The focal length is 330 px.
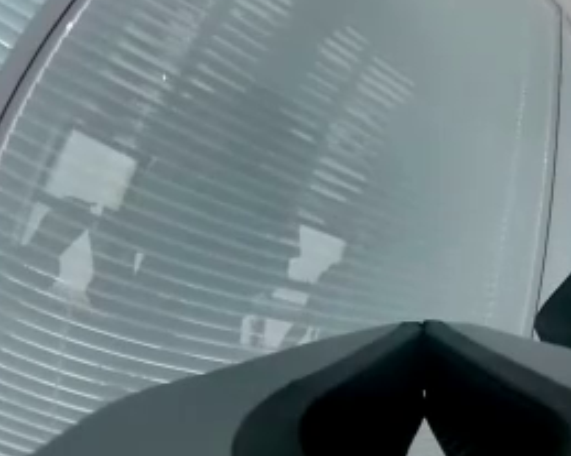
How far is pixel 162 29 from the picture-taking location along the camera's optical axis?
0.431 metres

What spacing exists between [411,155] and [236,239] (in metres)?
0.327

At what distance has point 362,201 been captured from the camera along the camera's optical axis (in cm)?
52.9

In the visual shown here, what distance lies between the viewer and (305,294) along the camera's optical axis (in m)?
0.506

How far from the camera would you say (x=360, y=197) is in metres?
0.528

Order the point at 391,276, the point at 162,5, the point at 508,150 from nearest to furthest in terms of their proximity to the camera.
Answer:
the point at 162,5
the point at 391,276
the point at 508,150

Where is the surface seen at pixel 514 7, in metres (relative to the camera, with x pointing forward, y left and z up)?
(0.654, -0.603, 0.635)

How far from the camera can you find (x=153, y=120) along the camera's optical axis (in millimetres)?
437

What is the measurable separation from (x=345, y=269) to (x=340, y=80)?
0.307m

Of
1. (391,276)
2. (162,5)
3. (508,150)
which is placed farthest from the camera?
(508,150)

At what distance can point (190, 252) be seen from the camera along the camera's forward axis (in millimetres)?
459

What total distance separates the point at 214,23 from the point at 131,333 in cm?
42.3

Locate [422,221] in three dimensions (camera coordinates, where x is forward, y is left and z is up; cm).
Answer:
(56.6, -24.0, 0.8)

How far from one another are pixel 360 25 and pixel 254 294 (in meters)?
0.475

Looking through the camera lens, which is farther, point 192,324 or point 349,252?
point 349,252

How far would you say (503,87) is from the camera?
2.077 feet

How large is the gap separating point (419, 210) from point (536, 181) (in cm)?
41.5

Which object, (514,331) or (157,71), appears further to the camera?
(514,331)

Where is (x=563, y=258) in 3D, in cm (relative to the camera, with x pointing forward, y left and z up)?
(71.4, -75.2, -11.9)

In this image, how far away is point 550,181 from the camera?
0.693m

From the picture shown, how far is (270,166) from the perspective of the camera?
0.484 m

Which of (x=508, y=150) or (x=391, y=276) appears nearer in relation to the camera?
(x=391, y=276)

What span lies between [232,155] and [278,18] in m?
0.227
